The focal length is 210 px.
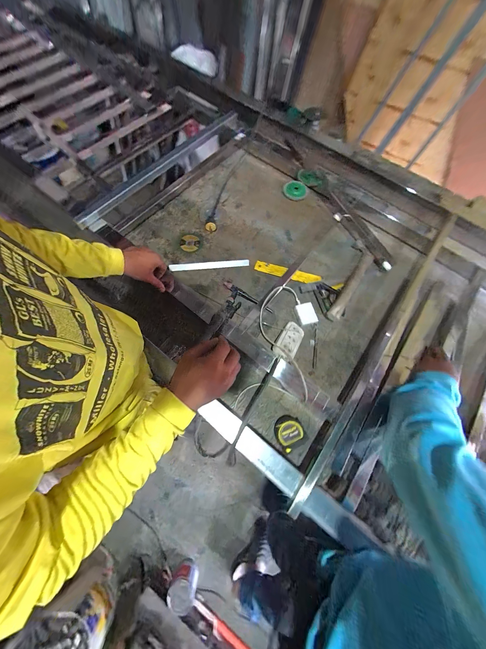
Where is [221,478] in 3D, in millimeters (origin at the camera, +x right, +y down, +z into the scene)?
(-115, 808, 1105)

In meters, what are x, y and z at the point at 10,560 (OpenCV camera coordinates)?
(-0.202, 0.205, 0.183)

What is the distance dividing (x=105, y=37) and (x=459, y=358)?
7.582ft

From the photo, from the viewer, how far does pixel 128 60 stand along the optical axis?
3.855 feet

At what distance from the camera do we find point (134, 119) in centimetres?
127.9

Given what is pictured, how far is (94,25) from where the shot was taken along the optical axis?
119.8cm

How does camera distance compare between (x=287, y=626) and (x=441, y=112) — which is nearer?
(x=287, y=626)

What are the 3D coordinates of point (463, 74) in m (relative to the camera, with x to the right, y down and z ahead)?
(1.080, -1.228, 1.033)

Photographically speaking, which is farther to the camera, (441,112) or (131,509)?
(441,112)

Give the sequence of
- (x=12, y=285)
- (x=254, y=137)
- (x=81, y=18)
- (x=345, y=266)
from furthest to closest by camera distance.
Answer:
(x=81, y=18) > (x=254, y=137) > (x=345, y=266) > (x=12, y=285)

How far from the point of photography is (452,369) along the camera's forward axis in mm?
483

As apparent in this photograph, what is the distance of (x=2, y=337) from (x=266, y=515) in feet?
4.231

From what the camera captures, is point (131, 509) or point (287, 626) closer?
point (287, 626)

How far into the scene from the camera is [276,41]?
1.138m

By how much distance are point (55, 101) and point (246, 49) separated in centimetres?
131.4

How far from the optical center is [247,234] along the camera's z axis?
2.502 feet

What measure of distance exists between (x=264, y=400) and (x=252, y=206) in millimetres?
704

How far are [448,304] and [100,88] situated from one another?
211.9 cm

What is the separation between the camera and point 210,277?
66.8cm

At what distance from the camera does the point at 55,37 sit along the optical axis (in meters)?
1.210

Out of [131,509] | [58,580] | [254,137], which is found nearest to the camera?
[58,580]

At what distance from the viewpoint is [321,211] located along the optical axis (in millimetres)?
779

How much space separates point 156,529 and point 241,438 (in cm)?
100.3
